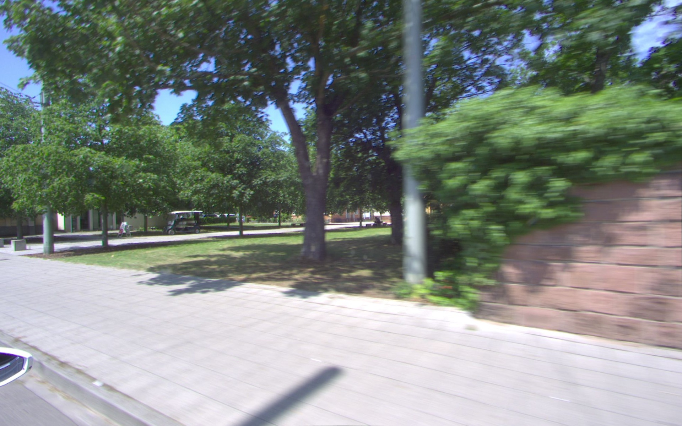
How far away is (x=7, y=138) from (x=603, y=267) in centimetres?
2975

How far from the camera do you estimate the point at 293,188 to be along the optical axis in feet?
93.6

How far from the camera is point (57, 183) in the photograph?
14.2 metres

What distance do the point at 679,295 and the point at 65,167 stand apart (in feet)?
58.1

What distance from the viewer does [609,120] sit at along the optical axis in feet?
10.5

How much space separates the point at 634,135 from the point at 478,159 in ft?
4.39

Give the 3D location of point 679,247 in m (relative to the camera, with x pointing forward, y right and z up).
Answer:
(3.15, 3.05, -0.24)

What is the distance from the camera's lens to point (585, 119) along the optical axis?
333cm

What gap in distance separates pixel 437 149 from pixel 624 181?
1.76 meters

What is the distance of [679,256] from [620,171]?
875 mm

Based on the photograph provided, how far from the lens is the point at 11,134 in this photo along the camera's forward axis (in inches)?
836

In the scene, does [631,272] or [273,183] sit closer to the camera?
[631,272]

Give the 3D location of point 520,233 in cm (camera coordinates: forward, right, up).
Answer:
(380, 195, -14)

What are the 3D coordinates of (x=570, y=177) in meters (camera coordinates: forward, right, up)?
(3.52, 2.31, 0.41)

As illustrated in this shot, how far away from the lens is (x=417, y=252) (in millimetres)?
5514

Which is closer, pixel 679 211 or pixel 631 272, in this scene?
pixel 679 211

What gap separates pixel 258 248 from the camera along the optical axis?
46.3 feet

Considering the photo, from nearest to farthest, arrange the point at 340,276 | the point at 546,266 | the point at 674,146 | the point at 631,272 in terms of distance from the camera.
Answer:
the point at 674,146 < the point at 631,272 < the point at 546,266 < the point at 340,276

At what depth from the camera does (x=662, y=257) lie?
3.21 m

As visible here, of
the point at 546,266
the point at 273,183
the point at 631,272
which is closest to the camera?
the point at 631,272

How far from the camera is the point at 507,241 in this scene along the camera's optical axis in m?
3.76

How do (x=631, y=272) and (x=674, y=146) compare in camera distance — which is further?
(x=631, y=272)

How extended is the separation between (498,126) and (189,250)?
13019 millimetres
